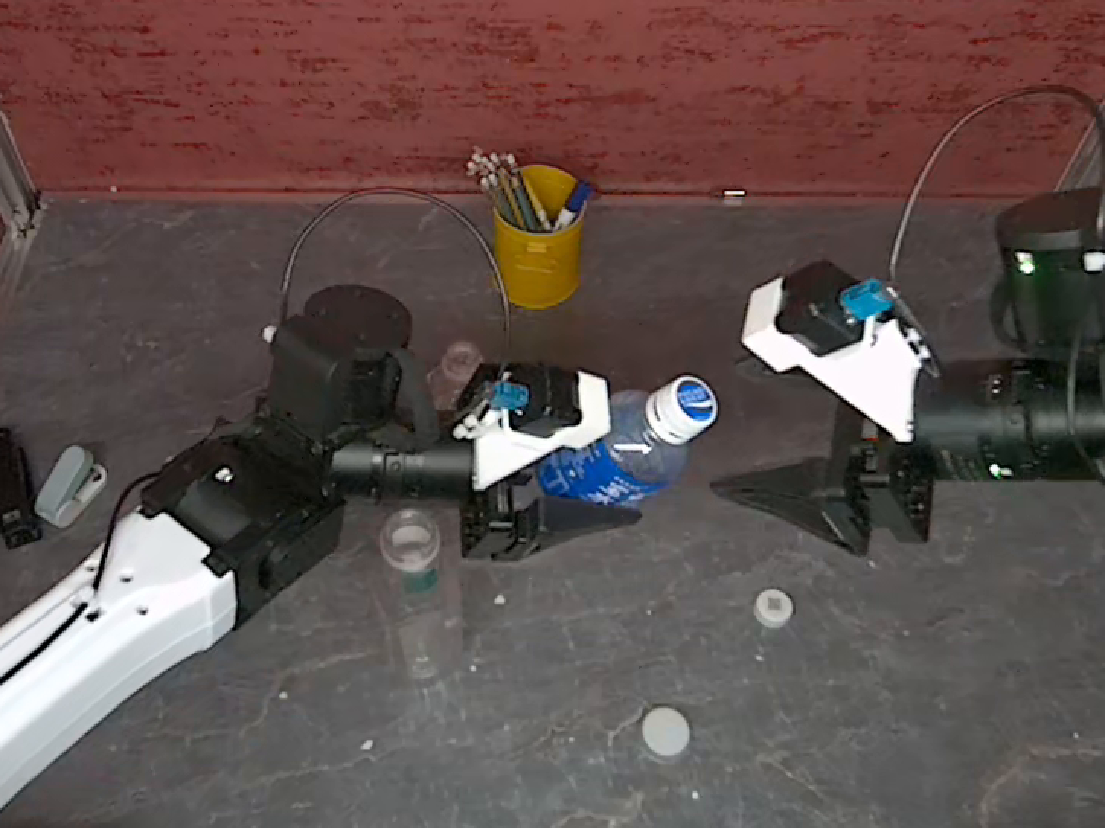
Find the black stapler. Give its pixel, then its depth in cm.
(9, 478), 97.1 cm
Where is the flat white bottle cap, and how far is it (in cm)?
(666, 731), 86.7 cm
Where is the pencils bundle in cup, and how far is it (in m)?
(505, 182), 1.016 m
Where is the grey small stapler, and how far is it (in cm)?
(76, 482), 97.0 cm
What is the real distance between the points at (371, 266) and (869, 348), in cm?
76.0
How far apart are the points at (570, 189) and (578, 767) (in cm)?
52.6
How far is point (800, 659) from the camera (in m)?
0.909
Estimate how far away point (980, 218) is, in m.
1.225
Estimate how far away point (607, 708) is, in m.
0.883
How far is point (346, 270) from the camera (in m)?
1.173
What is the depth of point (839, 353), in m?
0.483
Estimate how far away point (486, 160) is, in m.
1.020
